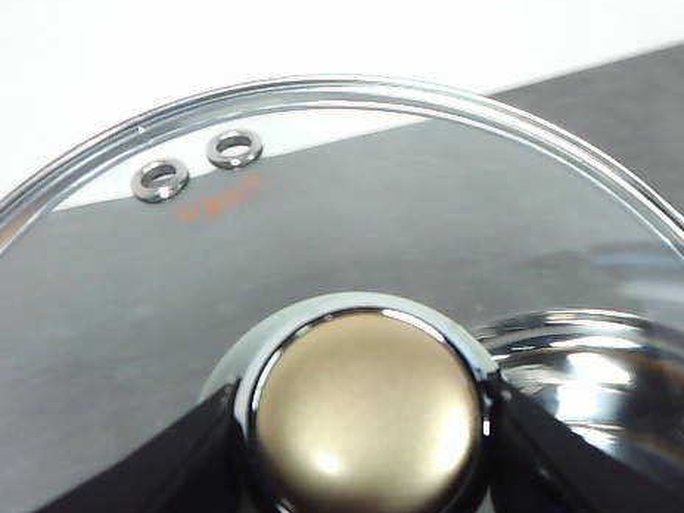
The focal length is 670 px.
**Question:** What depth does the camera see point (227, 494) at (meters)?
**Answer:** ~0.110 meters

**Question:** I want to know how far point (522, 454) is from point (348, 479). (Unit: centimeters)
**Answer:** ~2.6 centimeters

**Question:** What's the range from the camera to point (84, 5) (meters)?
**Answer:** ~0.648 meters

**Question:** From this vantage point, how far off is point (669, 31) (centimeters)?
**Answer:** ~86.6 centimeters

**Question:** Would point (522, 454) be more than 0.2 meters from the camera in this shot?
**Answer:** no

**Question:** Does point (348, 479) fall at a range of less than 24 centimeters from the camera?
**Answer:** yes

